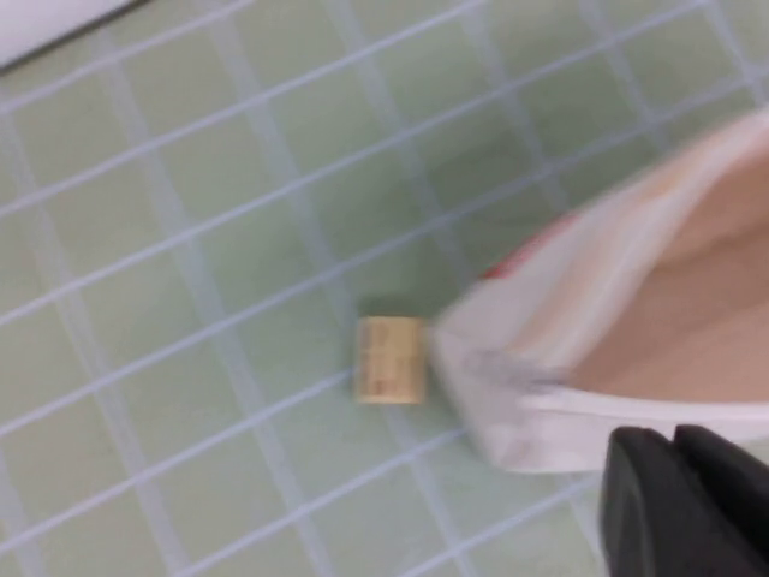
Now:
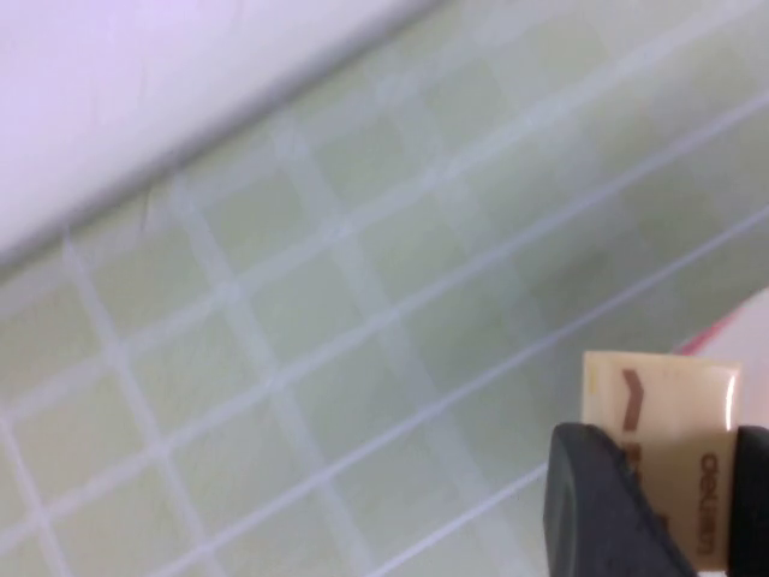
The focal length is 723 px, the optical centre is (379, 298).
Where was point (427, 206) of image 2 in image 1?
[343, 81]
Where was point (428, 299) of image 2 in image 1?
[335, 172]
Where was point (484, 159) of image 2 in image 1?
[404, 39]
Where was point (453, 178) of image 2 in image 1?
[372, 55]
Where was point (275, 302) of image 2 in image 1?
[187, 161]
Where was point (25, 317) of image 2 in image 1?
out of view
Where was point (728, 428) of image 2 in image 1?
moved
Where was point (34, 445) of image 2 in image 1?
out of view
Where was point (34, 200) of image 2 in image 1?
out of view
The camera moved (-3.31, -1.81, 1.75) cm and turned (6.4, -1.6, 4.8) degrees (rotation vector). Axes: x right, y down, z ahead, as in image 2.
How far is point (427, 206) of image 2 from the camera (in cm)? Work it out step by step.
Match in image 1: (343, 81)
Lens distortion: small
With the camera's turn undone = (343, 81) rotated by (-6.4, 1.6, -4.8) degrees = (350, 169)
Shift in x = 350 - 427 = -77 px
Pixels from centre = 350 - 379 = -29 px
Depth = (focal length * move right - pixels from centre * move ahead) / shift = (723 * (-3.31) - (-29) * 1.75) / (-77) = (-2393.13 - (-50.75)) / (-77) = -2342.38 / (-77) = 30.4 cm
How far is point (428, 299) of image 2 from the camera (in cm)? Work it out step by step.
Match in image 1: (335, 172)
Lens distortion: small
With the camera's turn undone = (335, 172) rotated by (-6.4, 1.6, -4.8) degrees = (349, 257)
Shift in x = 349 - 428 = -79 px
Pixels from centre = 349 - 379 = -30 px
Depth = (focal length * move right - pixels from centre * move ahead) / shift = (723 * (-3.31) - (-30) * 1.75) / (-79) = (-2393.13 - (-52.5)) / (-79) = -2340.63 / (-79) = 29.6 cm
